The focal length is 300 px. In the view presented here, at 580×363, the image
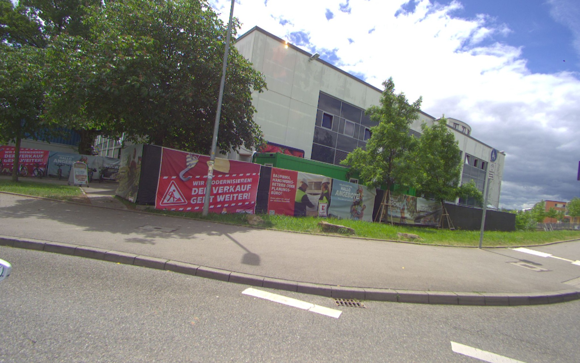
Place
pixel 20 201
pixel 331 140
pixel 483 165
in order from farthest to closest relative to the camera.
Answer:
pixel 483 165
pixel 331 140
pixel 20 201

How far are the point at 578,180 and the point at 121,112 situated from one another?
25579mm

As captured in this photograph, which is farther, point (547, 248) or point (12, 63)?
point (12, 63)

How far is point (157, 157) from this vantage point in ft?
31.4

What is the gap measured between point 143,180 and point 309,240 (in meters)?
5.62

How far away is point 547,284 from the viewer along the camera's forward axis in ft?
20.0

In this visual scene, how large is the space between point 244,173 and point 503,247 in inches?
374

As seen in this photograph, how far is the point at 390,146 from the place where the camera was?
15598mm

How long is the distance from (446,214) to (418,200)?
3.20m

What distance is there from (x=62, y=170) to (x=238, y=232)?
22.6 metres

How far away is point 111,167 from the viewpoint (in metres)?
25.0

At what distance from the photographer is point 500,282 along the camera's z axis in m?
5.80

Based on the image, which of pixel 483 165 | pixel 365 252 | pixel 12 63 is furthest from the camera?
pixel 483 165

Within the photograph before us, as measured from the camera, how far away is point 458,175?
743 inches

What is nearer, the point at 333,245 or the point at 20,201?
the point at 333,245

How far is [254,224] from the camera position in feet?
29.4

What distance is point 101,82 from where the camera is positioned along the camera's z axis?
829 centimetres

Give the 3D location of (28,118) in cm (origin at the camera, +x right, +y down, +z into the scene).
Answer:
(-1202, -314, 1361)

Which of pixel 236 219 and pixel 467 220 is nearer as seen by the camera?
pixel 236 219

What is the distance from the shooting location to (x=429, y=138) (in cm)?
1554

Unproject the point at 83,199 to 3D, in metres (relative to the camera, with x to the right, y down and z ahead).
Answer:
(-7.07, 0.33, 10.16)

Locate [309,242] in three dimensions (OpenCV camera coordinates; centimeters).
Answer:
(45, 127, 742)

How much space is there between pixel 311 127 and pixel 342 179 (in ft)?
20.3
